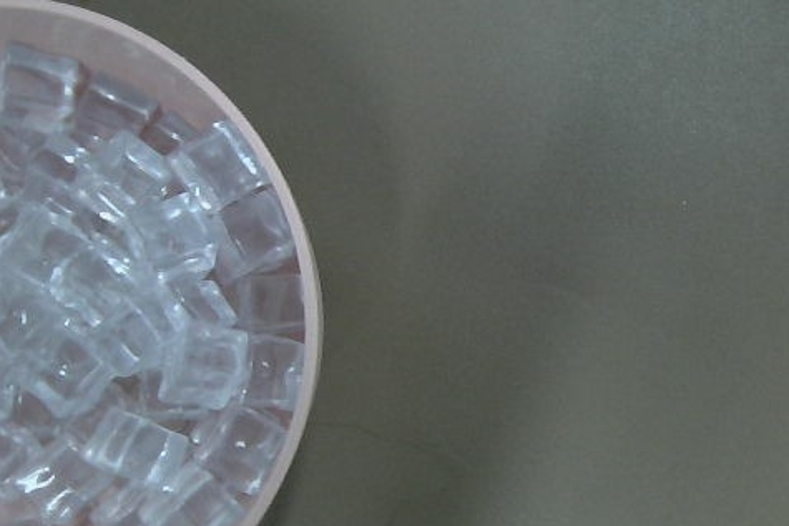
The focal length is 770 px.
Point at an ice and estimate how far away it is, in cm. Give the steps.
Position in the image: (216, 166)
Opposite edges: (197, 136), (237, 197)
Size in the image = sqrt((237 - 197)^2 + (197 - 136)^2) = 73 px
Actual size ≈ 2.2 cm
Depth = focal length * actual size / size in the image = 770 * 2.2 / 73 = 23.2 cm
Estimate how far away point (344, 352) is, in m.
0.32
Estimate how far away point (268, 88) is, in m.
0.32
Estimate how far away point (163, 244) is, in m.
0.26
